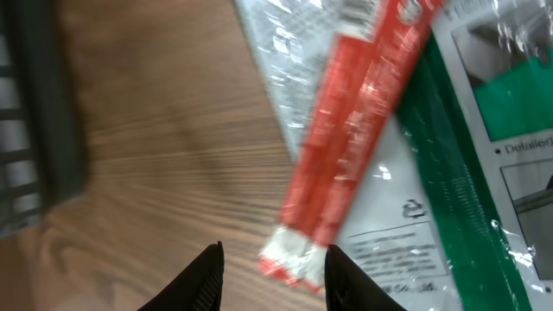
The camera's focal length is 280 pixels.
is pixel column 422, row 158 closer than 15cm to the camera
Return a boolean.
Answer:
True
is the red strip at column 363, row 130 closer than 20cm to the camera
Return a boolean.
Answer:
True
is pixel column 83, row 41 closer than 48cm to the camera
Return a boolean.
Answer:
True
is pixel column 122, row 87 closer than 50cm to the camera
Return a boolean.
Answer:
True
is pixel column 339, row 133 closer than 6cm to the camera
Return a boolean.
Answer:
False
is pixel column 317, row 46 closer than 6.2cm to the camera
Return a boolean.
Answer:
False
